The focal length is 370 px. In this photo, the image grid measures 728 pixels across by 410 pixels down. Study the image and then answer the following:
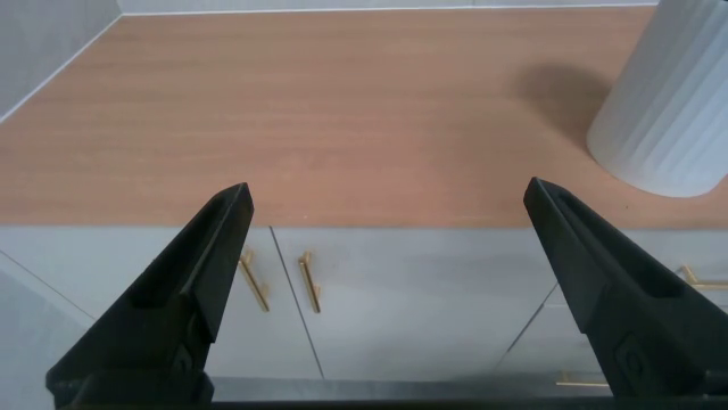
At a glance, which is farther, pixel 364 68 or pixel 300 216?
pixel 364 68

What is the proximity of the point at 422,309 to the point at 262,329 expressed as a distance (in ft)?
1.091

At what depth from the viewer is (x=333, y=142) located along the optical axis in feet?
1.679

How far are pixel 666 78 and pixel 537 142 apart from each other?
162 mm

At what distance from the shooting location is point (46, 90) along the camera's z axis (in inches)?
24.10

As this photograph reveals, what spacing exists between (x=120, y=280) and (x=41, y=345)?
9.87 inches

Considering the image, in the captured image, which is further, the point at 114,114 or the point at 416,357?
the point at 416,357

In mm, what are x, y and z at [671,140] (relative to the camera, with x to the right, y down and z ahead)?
(332, -73, 395)

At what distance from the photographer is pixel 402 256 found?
1.617 ft

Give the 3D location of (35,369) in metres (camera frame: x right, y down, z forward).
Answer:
(-0.575, 0.282, 0.635)

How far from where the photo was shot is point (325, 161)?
1.603 ft

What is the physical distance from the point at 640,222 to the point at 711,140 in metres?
0.105

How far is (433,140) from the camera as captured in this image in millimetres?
517

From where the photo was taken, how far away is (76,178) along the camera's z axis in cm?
47.4

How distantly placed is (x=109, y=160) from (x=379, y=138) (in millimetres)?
368

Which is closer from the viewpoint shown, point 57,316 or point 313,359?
point 57,316

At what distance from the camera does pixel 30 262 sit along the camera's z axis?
52.8cm

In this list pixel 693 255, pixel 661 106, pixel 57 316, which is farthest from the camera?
pixel 57 316

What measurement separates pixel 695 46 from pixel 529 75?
30.5cm

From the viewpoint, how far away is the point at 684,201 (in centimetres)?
44.3

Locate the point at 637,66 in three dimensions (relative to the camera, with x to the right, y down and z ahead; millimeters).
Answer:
(305, -158, 409)

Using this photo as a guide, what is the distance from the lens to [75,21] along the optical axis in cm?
70.2

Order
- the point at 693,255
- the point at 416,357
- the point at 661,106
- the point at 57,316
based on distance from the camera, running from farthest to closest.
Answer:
the point at 416,357 → the point at 57,316 → the point at 693,255 → the point at 661,106
